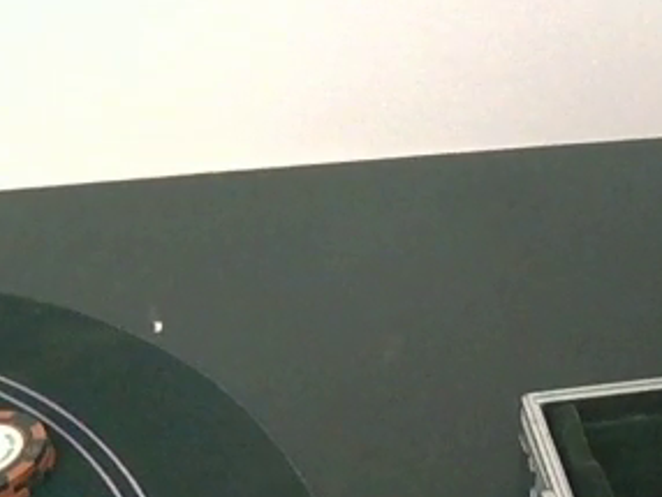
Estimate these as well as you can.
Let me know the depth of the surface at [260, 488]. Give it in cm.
29

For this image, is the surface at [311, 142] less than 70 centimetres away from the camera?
Yes

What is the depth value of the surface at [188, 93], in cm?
49

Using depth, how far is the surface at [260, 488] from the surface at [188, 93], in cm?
26

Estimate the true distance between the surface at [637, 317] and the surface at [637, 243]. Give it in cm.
6

